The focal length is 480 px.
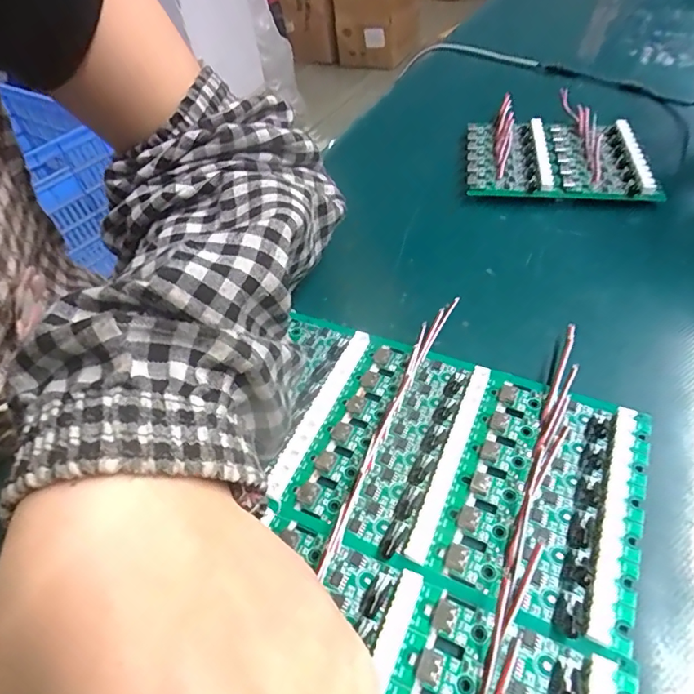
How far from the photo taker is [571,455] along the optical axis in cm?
20.4

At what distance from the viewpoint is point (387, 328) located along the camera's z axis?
0.874 feet

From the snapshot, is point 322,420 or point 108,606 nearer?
point 108,606

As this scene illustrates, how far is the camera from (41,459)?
0.12 meters

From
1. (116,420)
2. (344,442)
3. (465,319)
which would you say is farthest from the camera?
(465,319)

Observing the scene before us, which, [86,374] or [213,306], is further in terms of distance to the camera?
[213,306]

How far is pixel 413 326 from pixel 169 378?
0.483 ft

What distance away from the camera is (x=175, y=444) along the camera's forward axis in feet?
0.44

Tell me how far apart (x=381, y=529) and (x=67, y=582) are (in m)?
0.12

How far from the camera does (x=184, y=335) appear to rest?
0.15 meters

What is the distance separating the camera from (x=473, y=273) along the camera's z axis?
293 millimetres

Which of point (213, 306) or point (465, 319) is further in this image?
point (465, 319)

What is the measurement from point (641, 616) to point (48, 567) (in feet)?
0.59

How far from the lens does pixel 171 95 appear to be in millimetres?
228

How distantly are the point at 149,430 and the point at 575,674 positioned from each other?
0.497 feet

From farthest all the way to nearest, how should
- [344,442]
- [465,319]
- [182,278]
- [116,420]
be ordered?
[465,319] > [344,442] > [182,278] > [116,420]

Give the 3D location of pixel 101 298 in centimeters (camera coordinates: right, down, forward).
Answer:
(-7.9, -1.6, 15.5)

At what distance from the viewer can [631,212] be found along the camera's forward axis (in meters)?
0.31

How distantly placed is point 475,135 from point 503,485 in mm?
290

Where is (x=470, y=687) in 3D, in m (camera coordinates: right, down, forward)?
(0.040, 0.109, 0.156)

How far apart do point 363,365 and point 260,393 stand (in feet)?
0.29

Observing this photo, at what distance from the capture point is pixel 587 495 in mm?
188

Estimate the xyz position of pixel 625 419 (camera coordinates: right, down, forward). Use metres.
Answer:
(0.119, 0.031, 0.207)
